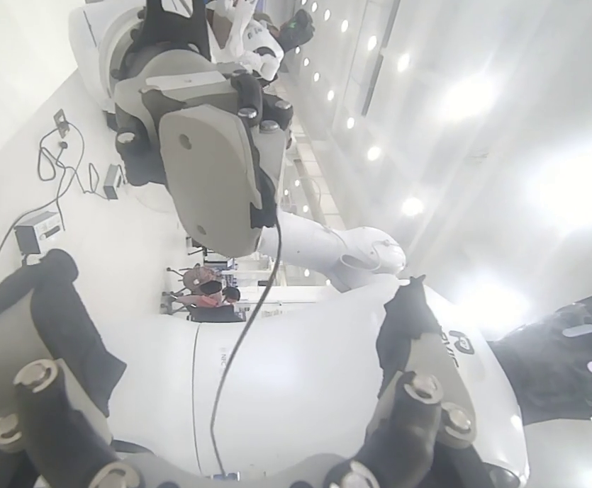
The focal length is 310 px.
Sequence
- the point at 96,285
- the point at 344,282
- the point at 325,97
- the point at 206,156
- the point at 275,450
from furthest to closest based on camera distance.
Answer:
the point at 325,97 > the point at 96,285 > the point at 344,282 > the point at 275,450 > the point at 206,156

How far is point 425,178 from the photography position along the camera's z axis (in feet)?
16.546

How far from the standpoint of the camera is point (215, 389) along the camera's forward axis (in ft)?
1.209

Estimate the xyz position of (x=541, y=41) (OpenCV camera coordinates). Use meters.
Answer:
(2.307, -1.929, 3.786)

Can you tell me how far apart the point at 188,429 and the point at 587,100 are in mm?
4353

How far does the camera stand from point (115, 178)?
7.661 feet

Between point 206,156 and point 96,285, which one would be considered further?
point 96,285

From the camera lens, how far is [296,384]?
383 mm

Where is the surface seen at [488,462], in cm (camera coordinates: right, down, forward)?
(20.7, 24.5, 36.9)

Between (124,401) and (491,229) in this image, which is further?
(491,229)

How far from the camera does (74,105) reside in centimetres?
184.5

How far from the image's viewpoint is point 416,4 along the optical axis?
16.713 feet

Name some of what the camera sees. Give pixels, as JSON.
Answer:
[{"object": "thin black zip tie", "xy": [229, 363]}]

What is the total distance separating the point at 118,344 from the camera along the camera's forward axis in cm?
38.5

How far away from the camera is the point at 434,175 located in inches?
193.14

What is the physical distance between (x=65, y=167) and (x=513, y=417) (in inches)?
83.54

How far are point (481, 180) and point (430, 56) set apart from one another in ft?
6.202

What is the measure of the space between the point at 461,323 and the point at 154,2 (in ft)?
1.555
